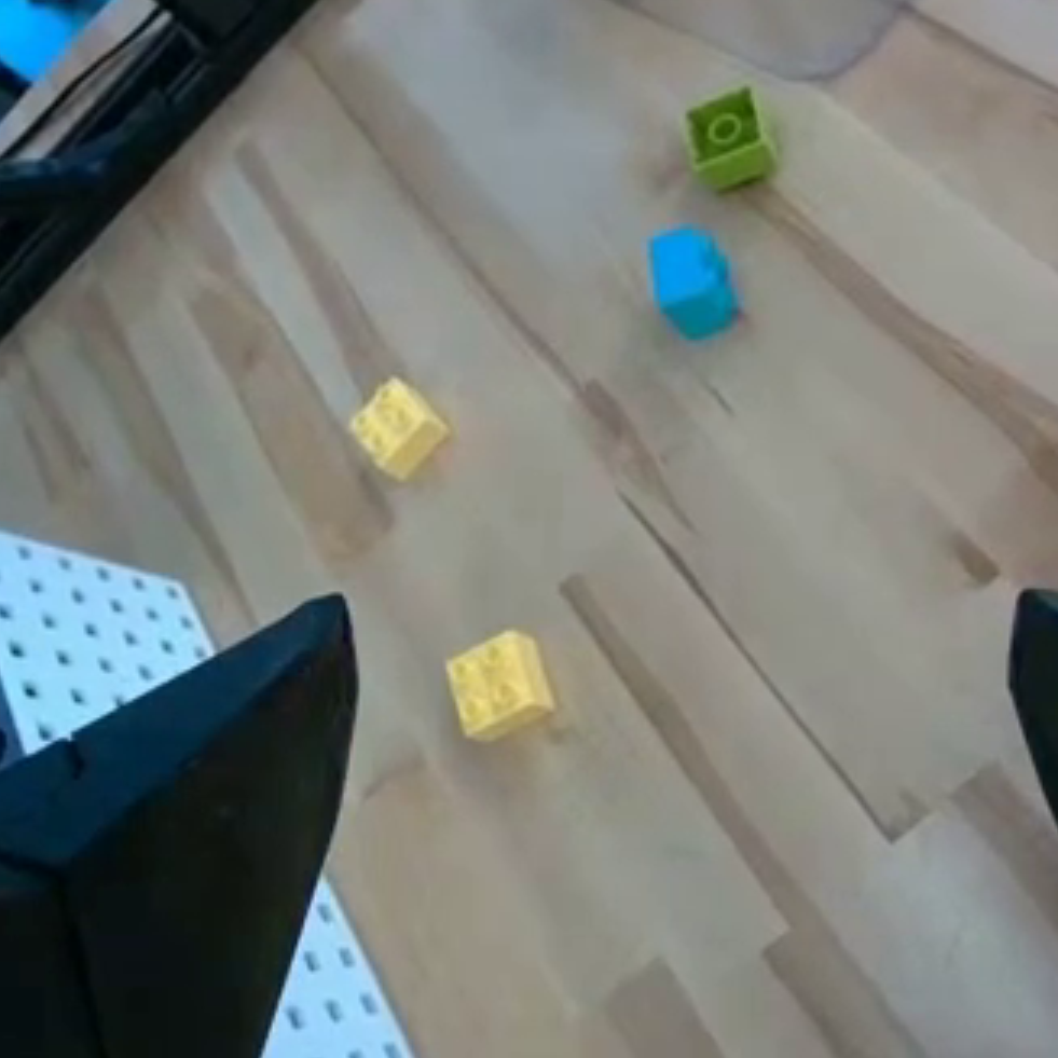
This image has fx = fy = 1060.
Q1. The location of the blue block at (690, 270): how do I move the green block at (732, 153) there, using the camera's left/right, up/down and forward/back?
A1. 0.7 in to the left, 2.0 in down, 0.8 in back

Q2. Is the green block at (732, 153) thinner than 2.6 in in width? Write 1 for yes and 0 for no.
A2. 1

